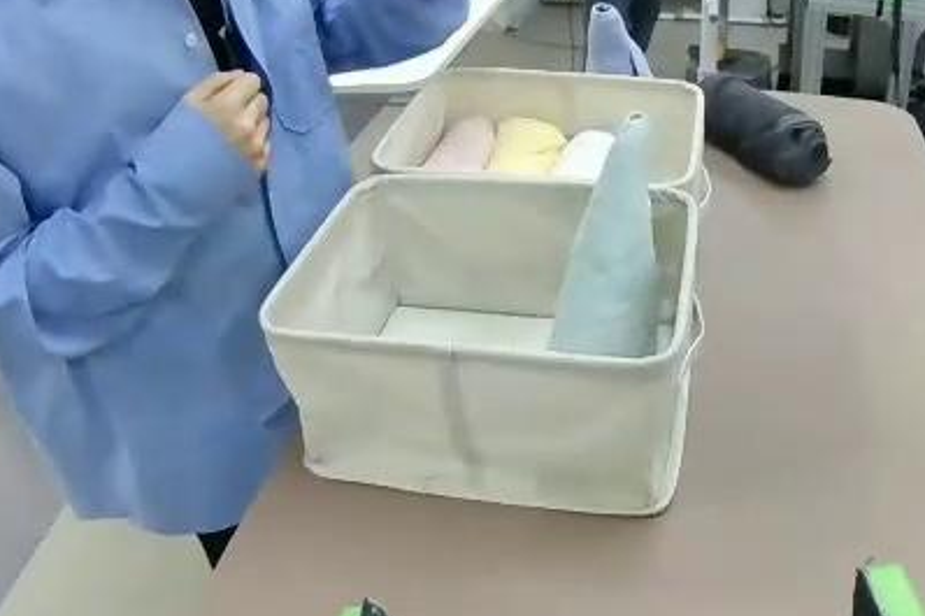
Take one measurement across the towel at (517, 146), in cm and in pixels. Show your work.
True size ≈ 6.6 cm
Edges: (496, 140), (556, 157)
Apparent size = √((556 − 496)² + (157 − 140)²) = 62 px
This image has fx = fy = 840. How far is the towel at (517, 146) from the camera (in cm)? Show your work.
Distance from the camera = focal length × true size / apparent size = 840 × 6.6 / 62 = 89.4 cm
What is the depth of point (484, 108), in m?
0.874
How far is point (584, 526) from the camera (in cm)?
57.7
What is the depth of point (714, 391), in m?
0.672
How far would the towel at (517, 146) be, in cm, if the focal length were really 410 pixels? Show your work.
Distance from the camera = focal length × true size / apparent size = 410 × 6.6 / 62 = 43.6 cm
